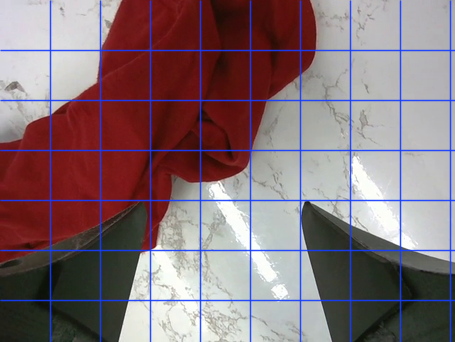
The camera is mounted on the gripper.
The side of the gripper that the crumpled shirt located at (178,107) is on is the left.
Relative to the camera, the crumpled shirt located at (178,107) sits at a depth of 18.5 cm.
